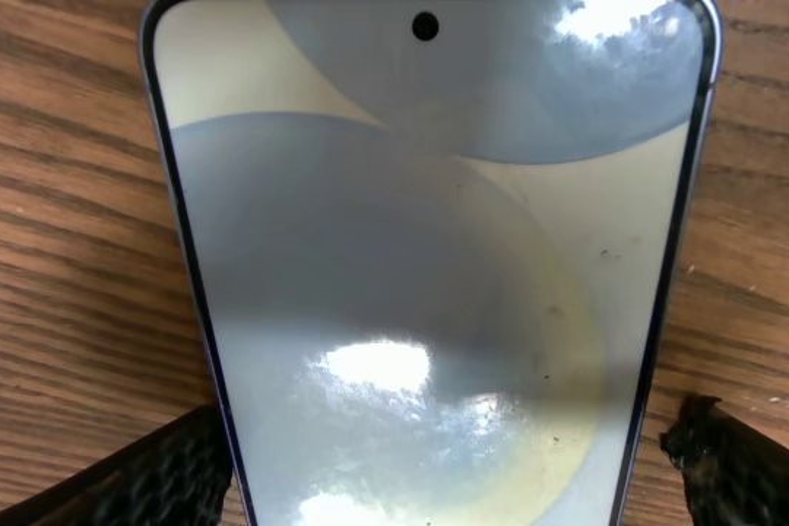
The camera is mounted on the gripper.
Q1. What's the distance from the claw tips to the phone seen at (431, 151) (centimetres)?
A1. 5.6

